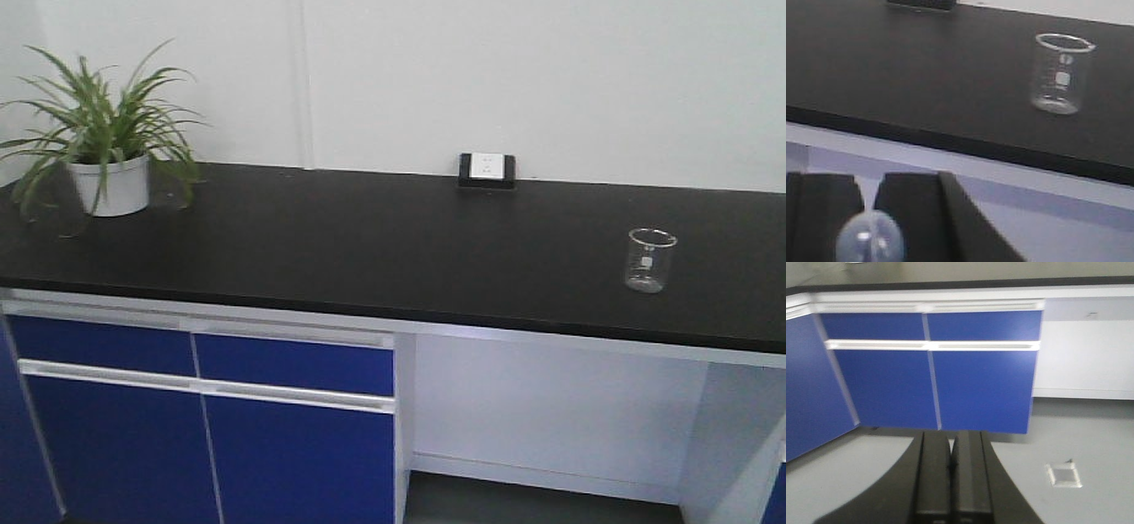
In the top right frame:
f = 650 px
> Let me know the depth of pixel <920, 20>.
about 50.9 in
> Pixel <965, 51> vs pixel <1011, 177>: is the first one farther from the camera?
yes
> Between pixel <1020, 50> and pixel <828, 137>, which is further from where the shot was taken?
pixel <1020, 50>
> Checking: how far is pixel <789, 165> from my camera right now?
about 40.4 in
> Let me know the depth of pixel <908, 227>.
about 4.1 in
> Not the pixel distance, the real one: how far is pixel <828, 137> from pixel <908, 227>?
about 29.6 in
